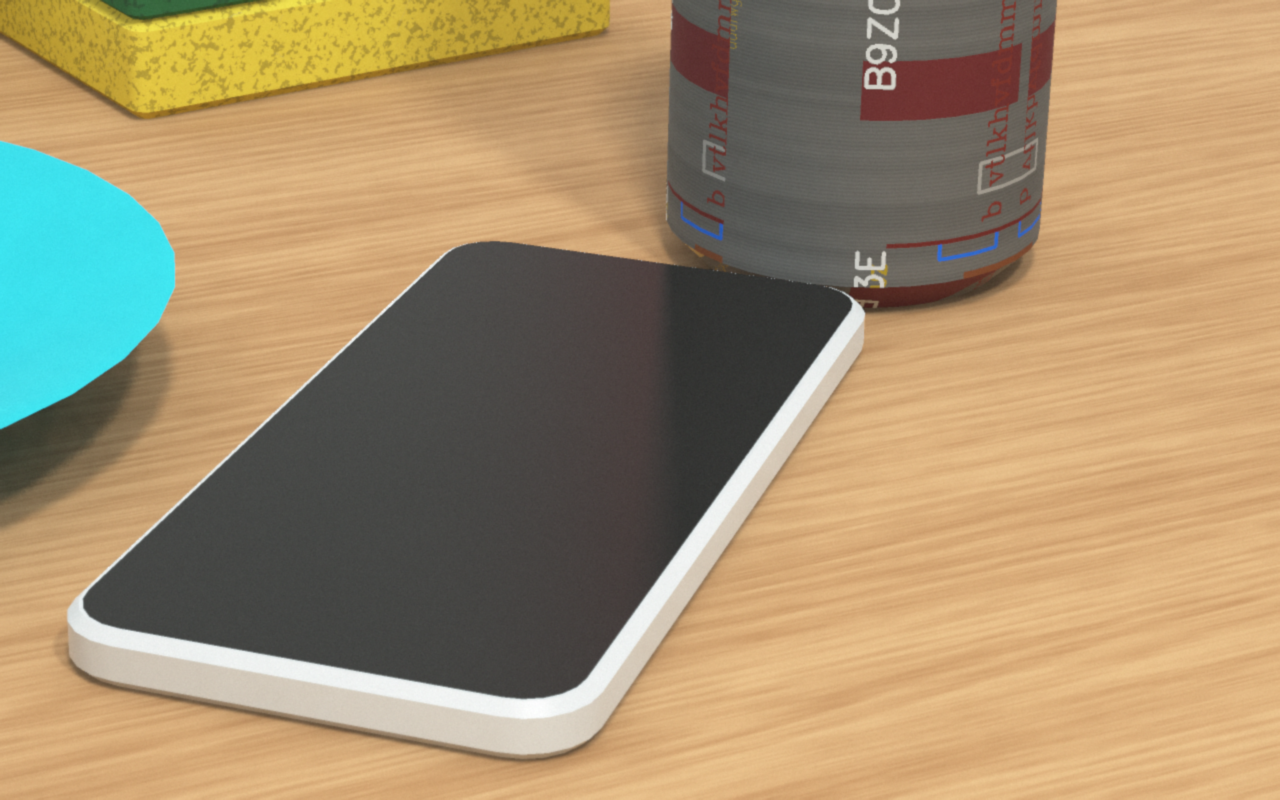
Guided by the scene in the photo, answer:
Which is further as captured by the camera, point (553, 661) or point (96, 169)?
point (96, 169)

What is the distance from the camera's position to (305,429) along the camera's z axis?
471mm

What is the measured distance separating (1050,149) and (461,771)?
252 millimetres

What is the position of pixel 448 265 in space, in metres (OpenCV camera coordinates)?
(-0.031, -0.022, 0.531)

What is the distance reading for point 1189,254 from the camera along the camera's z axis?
566 mm

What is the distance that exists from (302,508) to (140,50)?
187 millimetres

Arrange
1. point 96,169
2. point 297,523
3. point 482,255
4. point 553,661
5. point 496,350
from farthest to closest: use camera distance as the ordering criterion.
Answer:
point 96,169 > point 482,255 > point 496,350 > point 297,523 > point 553,661

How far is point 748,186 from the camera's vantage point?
53.2cm

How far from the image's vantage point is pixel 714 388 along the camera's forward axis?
0.488m

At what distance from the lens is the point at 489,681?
40.4 cm

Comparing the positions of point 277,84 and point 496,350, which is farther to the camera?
point 277,84

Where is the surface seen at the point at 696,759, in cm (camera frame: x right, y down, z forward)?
(0.7, 4.4, 40.4)

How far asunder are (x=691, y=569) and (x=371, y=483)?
48 millimetres

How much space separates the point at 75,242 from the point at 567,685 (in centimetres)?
15.0

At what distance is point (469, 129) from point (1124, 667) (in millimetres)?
228

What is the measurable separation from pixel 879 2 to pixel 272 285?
0.364ft

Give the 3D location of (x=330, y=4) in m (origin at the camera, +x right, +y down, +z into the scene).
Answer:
(-0.059, -0.076, 0.630)

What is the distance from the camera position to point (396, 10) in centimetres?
63.9

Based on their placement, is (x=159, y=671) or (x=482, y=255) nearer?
(x=159, y=671)

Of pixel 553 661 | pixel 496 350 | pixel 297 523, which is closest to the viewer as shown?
pixel 553 661

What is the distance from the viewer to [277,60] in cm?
62.8

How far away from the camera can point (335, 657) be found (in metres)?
0.409

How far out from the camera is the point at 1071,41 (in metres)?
0.676
